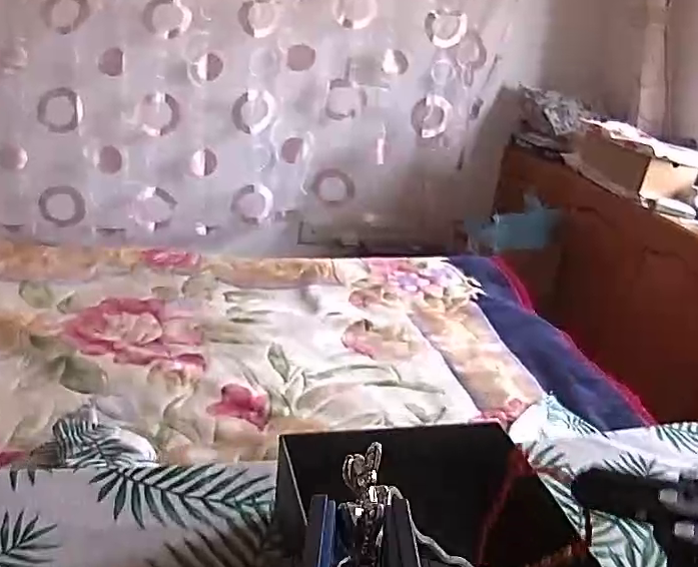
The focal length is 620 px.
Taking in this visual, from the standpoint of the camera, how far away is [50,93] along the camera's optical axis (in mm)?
1745

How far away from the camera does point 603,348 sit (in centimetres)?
177.9

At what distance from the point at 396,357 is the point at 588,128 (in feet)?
4.020

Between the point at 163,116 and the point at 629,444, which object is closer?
the point at 629,444

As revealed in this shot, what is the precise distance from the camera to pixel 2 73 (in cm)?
166.5

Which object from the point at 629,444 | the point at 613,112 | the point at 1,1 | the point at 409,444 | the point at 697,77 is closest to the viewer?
the point at 409,444

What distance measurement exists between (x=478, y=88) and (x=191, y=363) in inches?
63.18

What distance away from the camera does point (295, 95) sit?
2.004 metres

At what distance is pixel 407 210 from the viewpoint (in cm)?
225.7

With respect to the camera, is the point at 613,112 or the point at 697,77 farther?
the point at 613,112

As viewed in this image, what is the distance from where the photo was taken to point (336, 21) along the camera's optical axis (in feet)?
6.336

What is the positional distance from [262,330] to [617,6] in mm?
1913

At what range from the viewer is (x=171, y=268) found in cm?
133.2

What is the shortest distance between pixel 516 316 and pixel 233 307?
0.615 meters

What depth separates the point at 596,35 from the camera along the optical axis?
7.220 feet

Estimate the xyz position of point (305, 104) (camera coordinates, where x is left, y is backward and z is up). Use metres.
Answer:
(0.145, -2.024, 0.607)

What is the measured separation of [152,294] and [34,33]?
1.101 meters

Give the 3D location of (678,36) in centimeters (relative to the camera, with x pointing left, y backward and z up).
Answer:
(-117.9, -189.2, 93.9)

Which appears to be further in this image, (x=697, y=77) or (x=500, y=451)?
(x=697, y=77)

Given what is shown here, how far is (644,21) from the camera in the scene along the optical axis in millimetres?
1900

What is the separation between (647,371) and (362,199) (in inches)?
44.84

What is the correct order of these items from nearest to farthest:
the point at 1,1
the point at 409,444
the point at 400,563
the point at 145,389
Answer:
1. the point at 400,563
2. the point at 409,444
3. the point at 145,389
4. the point at 1,1

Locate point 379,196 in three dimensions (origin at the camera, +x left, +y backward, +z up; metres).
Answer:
(-0.107, -2.210, 0.313)
